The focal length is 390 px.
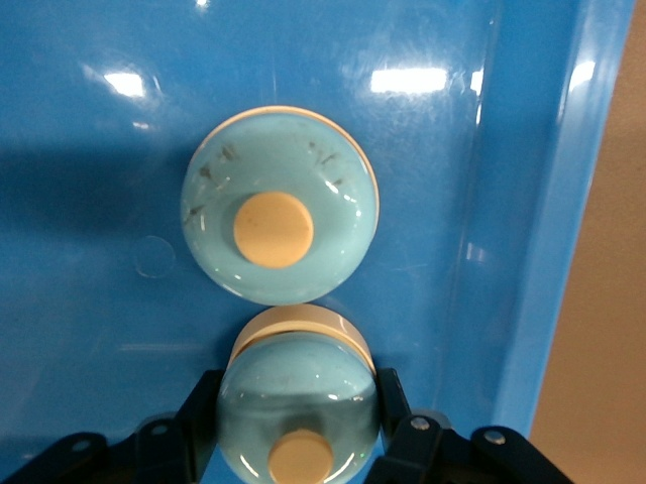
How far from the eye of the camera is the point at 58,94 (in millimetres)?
128

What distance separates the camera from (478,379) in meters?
0.139

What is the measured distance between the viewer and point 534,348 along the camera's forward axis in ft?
0.411

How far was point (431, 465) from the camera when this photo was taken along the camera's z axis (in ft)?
0.308

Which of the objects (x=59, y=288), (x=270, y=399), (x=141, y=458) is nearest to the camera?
(x=141, y=458)

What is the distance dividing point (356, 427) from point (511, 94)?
115 mm

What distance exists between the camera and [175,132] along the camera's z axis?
0.433ft

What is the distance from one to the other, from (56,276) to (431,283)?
142mm

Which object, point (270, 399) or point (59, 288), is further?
point (59, 288)

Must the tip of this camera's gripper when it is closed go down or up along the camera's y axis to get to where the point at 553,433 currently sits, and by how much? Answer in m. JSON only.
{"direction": "down", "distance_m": 0.026}

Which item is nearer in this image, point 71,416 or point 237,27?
point 237,27

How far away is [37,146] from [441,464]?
16.1 centimetres

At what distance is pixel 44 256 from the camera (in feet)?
0.468

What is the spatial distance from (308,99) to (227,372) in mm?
97

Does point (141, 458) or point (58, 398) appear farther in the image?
point (58, 398)

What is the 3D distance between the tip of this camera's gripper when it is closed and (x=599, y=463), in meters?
0.145

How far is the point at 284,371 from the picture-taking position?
12.4 cm

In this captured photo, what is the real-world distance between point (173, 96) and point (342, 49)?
0.190 feet

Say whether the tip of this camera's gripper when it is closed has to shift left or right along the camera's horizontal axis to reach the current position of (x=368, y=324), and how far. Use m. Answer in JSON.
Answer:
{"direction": "right", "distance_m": 0.028}

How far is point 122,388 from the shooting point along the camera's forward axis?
159 mm

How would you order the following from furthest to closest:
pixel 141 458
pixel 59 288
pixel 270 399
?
pixel 59 288 > pixel 270 399 > pixel 141 458

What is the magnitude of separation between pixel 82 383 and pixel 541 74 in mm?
198

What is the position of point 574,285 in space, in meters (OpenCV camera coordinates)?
(0.100, 0.017, 0.155)

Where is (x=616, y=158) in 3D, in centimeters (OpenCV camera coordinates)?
(10.7, -3.1, 14.2)

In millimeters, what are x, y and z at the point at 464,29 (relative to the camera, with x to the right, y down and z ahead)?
(45, -70, 126)

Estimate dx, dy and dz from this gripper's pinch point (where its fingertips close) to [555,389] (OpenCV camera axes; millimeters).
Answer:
(111, 4, 4)

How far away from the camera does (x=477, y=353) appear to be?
0.139 metres
